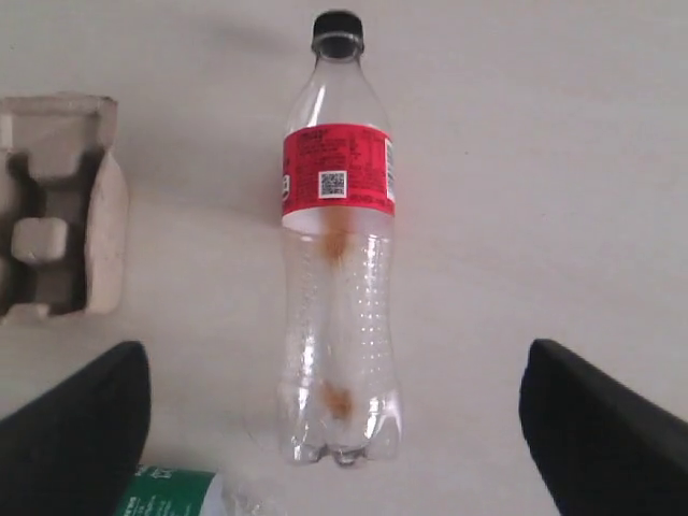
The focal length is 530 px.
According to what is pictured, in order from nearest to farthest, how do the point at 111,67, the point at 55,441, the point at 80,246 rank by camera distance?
the point at 55,441
the point at 80,246
the point at 111,67

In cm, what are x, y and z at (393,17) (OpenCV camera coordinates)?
(3.4, -14.3, 35.0)

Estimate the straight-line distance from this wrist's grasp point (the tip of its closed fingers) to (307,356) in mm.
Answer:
177

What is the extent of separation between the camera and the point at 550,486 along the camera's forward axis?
10.8 cm

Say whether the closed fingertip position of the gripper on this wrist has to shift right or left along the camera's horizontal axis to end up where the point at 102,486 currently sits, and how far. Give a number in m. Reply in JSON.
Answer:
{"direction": "left", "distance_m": 0.043}

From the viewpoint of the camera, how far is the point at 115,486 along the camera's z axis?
10.2 cm

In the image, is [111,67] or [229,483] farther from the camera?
[111,67]

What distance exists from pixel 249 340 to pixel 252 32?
0.197 m

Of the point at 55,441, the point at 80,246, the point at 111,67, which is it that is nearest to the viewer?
the point at 55,441

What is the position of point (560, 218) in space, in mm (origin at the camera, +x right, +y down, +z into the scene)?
(128, -9, 314)

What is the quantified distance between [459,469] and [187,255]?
18.9cm

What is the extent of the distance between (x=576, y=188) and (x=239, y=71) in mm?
221

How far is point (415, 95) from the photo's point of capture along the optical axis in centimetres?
33.5

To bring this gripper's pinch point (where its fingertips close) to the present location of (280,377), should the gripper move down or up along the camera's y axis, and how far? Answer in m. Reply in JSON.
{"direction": "down", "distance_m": 0.046}

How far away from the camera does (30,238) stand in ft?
0.887

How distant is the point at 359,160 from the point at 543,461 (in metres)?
0.168

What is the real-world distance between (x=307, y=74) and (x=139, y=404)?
26.7cm

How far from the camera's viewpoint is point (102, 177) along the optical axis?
0.923 ft

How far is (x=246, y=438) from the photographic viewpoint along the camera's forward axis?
282mm

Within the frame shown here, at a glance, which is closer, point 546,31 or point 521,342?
point 521,342

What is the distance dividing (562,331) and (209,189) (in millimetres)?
219

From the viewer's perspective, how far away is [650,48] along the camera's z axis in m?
0.344

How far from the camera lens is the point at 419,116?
331 mm

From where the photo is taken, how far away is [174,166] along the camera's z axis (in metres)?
0.322

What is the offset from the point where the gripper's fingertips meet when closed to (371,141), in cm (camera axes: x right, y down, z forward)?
(1.5, -7.7, 13.8)

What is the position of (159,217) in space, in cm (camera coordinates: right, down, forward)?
(-10.8, -1.0, 31.4)

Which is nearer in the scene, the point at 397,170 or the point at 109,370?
the point at 109,370
